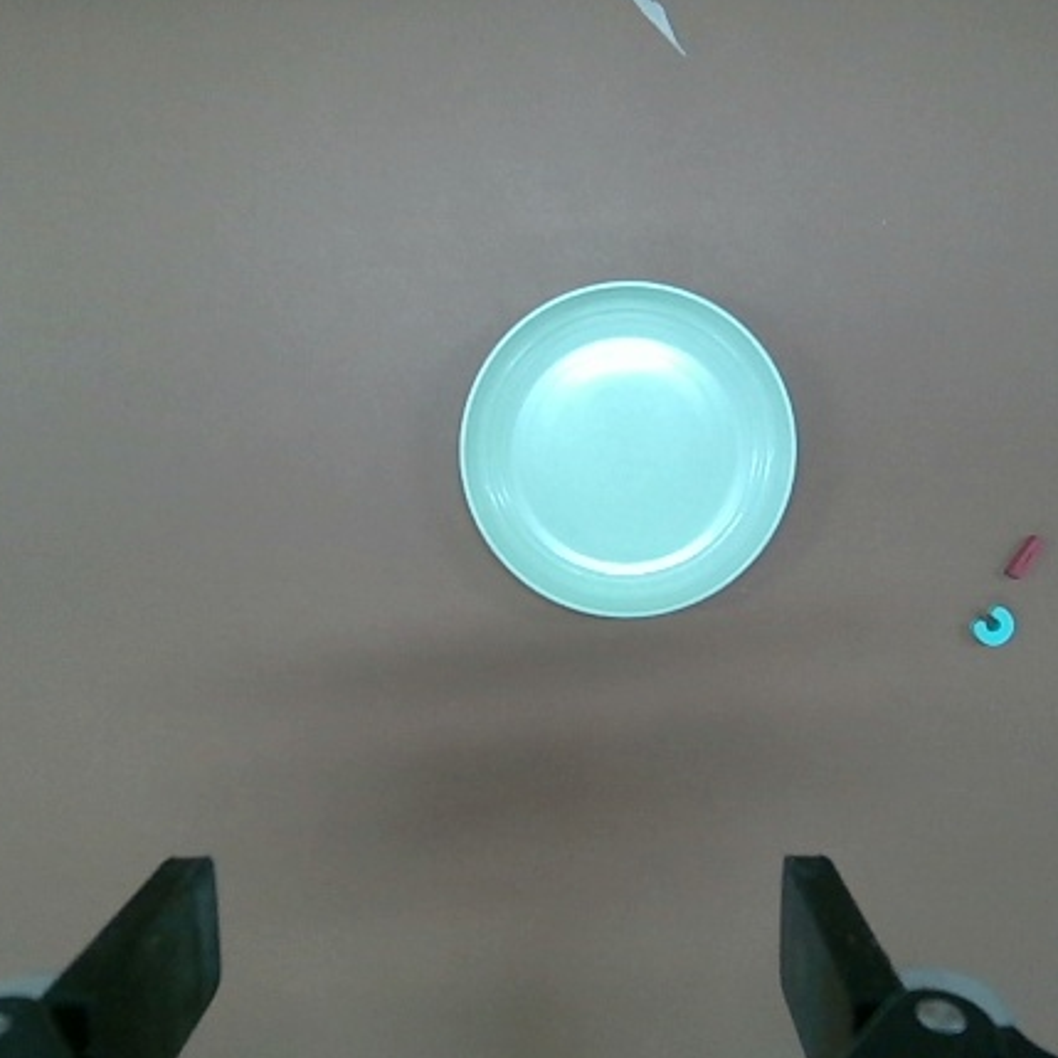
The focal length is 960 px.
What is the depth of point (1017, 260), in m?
0.576
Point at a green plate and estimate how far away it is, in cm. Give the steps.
Location: (630, 425)
Edges: (462, 448), (795, 448)
Apparent size = 795 - 462 = 333 px
Physical size ≈ 19.6 cm
Depth = focal length · physical size / apparent size = 960 · 19.6 / 333 = 56.5 cm
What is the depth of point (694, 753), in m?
0.608
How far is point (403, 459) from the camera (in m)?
0.587
